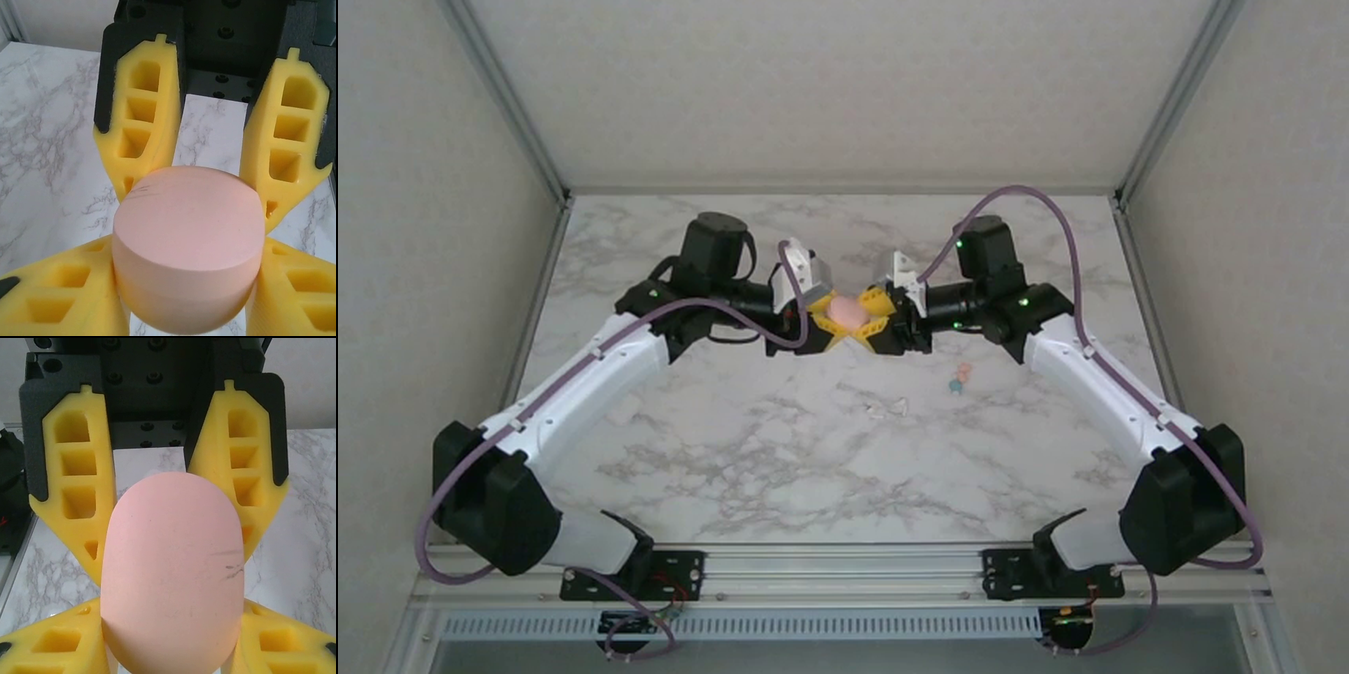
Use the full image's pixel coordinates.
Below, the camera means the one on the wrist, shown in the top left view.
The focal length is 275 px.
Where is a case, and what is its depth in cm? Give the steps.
Position in the image: (187, 245)
Edge pixels: (112, 250), (262, 250)
Apparent span = 262 − 112 = 150 px
True span ≈ 3.6 cm
Distance = focal length × true span ÷ apparent span = 275 × 3.6 ÷ 150 = 6.6 cm
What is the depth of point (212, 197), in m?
0.078
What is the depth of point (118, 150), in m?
0.095
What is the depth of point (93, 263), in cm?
6.8
